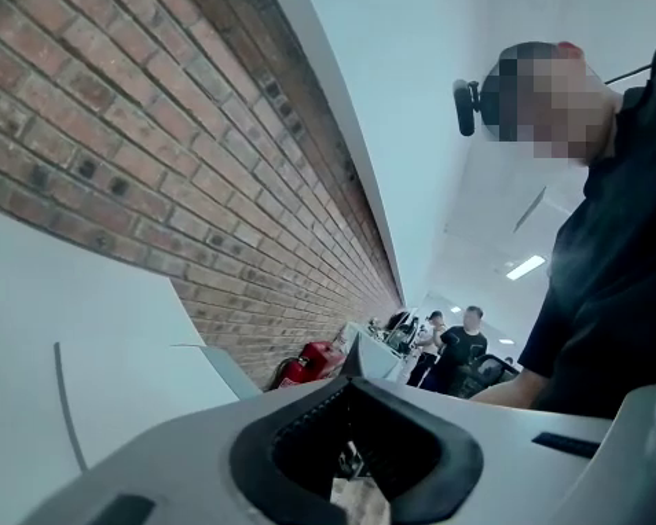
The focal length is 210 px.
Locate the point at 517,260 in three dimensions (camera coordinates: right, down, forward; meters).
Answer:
(3.347, -0.089, 2.860)

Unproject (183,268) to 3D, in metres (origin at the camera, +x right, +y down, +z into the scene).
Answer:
(-0.402, 0.012, 0.526)

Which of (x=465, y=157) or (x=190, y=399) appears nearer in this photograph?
(x=190, y=399)

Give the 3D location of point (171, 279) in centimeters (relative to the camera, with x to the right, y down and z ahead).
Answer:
(-43.2, 4.1, 50.7)

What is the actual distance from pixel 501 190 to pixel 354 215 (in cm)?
260.8

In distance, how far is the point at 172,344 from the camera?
0.321 metres

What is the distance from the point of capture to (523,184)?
1916 millimetres

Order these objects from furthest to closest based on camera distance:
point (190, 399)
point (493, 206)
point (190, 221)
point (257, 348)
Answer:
point (493, 206) → point (257, 348) → point (190, 221) → point (190, 399)

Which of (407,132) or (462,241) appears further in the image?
(462,241)

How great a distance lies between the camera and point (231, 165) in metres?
0.505

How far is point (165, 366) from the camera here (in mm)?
267

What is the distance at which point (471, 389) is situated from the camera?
0.919 m

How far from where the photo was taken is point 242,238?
0.642m

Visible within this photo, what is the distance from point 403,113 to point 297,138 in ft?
1.481

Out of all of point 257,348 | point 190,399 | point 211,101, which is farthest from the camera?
point 257,348

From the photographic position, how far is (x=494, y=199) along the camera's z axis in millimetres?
2460

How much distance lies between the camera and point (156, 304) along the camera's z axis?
380 millimetres

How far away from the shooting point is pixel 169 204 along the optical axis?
429mm

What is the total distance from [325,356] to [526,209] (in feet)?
10.533

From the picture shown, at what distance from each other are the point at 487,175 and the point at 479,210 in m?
0.789

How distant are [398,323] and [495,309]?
3808mm

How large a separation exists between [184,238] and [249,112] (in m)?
0.362
